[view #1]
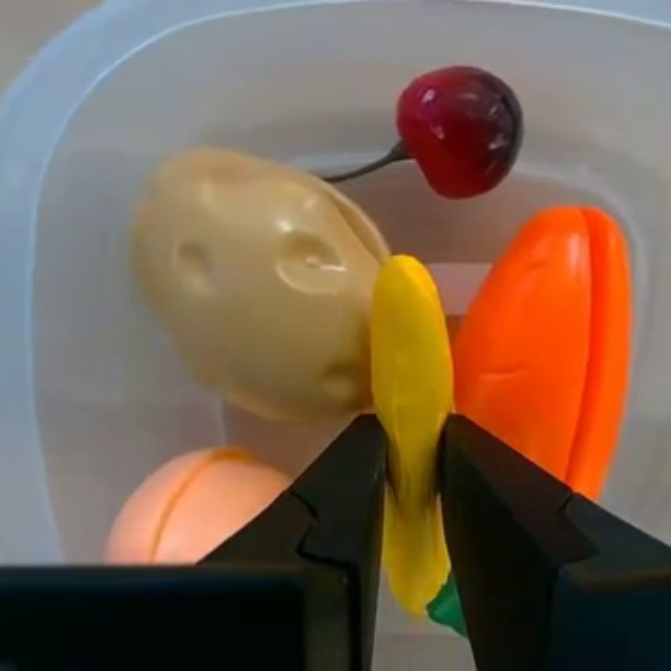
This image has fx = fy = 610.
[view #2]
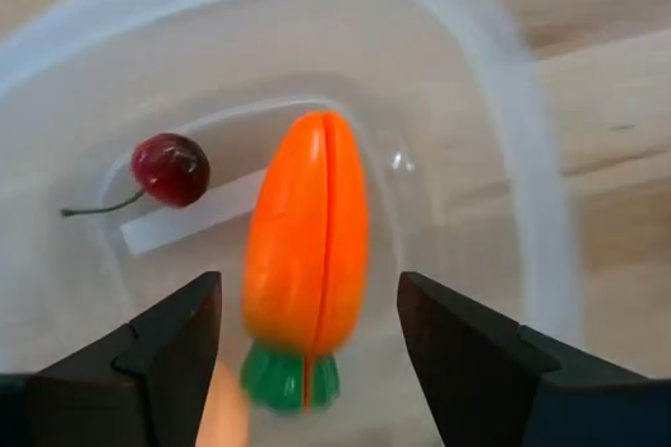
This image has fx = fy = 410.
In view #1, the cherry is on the right.
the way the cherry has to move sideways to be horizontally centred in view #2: right.
